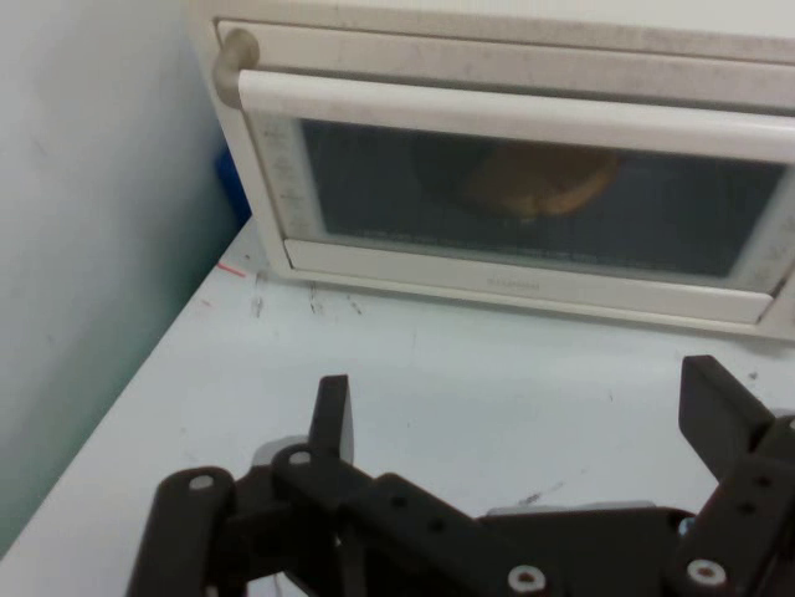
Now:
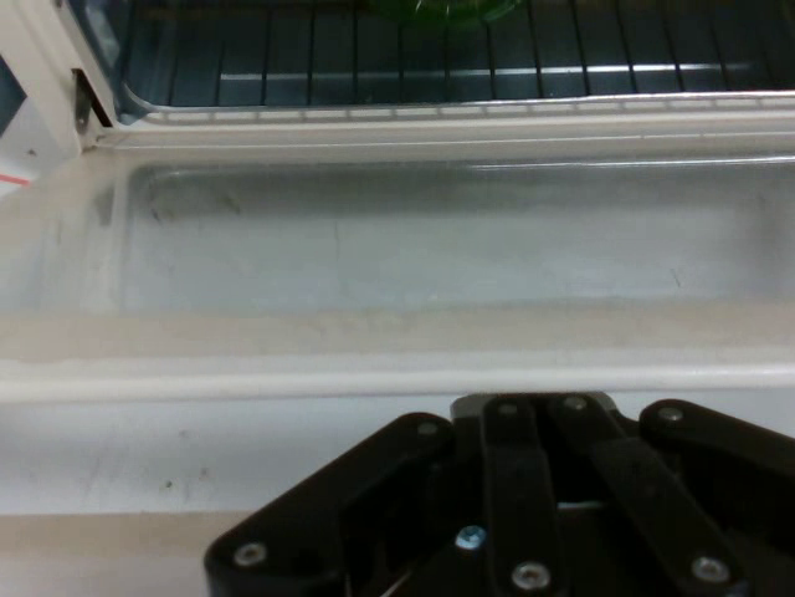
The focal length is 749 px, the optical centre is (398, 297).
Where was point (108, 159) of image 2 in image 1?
[293, 273]
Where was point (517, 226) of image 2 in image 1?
[522, 347]
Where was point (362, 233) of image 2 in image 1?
[429, 336]
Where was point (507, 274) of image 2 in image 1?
[510, 375]
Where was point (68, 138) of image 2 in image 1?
[275, 261]
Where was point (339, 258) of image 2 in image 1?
[414, 349]
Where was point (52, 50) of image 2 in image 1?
[280, 221]
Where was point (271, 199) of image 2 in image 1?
[380, 307]
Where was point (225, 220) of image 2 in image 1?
[351, 316]
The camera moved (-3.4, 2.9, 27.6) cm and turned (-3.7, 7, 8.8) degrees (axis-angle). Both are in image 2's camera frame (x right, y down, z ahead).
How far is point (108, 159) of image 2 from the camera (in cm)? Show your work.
Same point in image 1: (293, 273)
Lens distortion: small
With the camera's turn undone = (293, 273) rotated by (3.7, -7, -8.8) degrees = (191, 247)
Disparity in y = 247 - 159 = 88 px
Pixels from centre = 247 - 297 = -50 px
Depth = (focal length · move down - pixels from centre · move ahead) / disparity = (749 · 2.9 - (-50) · 27.6) / 88 = (2172.1 - (-1380)) / 88 = 3552.1 / 88 = 40.4 cm
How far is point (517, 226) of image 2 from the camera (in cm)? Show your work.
Same point in image 1: (522, 347)
Lens distortion: small
With the camera's turn undone = (522, 347) rotated by (3.7, -7, -8.8) degrees = (432, 286)
Disparity in x = 432 - 517 = -85 px
Pixels from centre = 432 - 398 = 34 px
Depth = (focal length · move right - pixels from centre · move ahead) / disparity = (749 · (-3.4) - 34 · 27.6) / (-85) = (-2546.6 - 938.4) / (-85) = -3485 / (-85) = 41.0 cm
